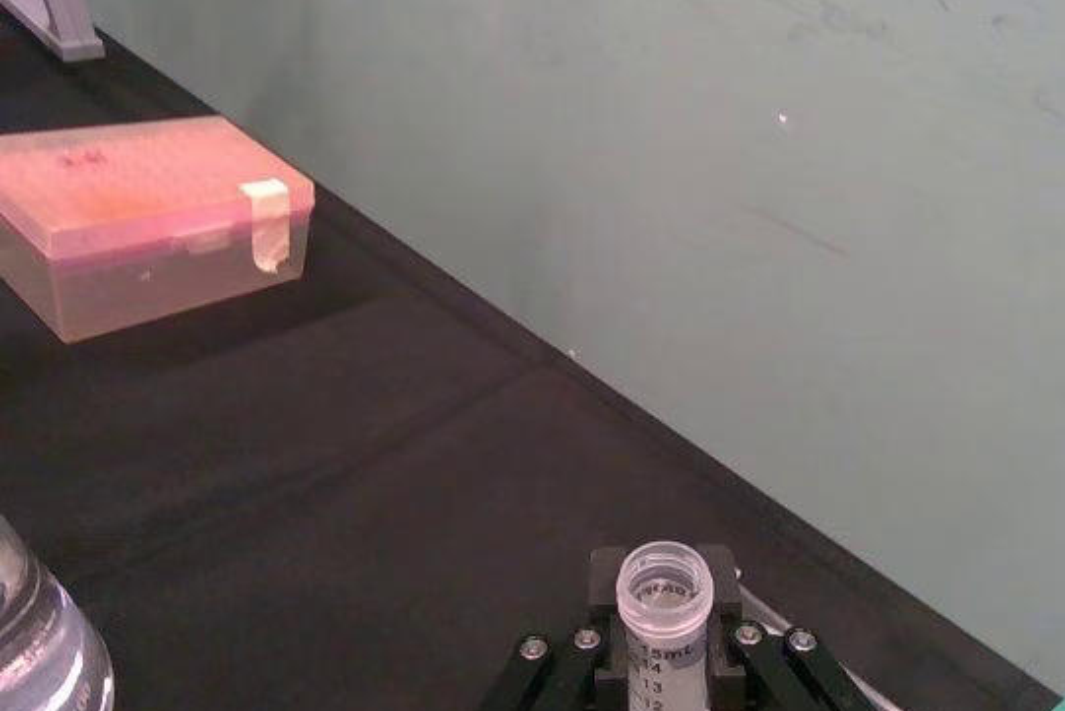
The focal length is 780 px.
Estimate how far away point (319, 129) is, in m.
1.038
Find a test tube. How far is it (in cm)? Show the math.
Position in the image: (666, 581)
Edge pixels: (628, 635), (705, 635)
Size in pixels = 705 - 628 = 77 px
True size ≈ 1.4 cm
Distance from the camera = focal length × true size / size in pixels = 780 × 1.4 / 77 = 14.2 cm
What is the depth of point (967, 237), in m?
0.615
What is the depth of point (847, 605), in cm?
32.0
